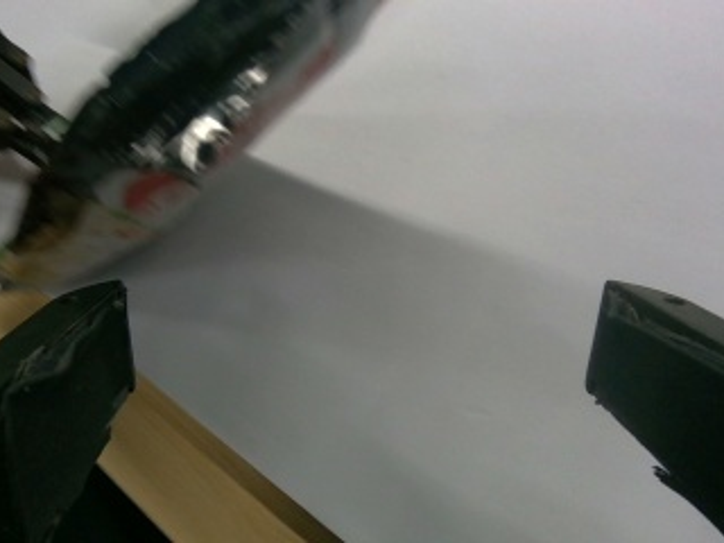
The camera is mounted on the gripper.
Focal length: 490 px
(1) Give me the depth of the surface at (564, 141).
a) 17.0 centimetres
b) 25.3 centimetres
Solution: b)
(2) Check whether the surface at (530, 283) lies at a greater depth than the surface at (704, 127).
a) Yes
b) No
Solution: b)
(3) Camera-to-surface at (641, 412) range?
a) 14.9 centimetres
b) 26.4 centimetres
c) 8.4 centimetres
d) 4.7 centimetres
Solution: c)
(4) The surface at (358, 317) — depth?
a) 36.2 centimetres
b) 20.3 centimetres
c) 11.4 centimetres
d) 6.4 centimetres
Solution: b)
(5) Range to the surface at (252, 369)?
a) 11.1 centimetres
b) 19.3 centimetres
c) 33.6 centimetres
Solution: b)
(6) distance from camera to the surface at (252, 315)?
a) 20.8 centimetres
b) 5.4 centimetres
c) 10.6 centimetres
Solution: a)
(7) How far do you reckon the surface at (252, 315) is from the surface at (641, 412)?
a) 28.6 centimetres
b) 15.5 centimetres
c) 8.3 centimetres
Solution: b)
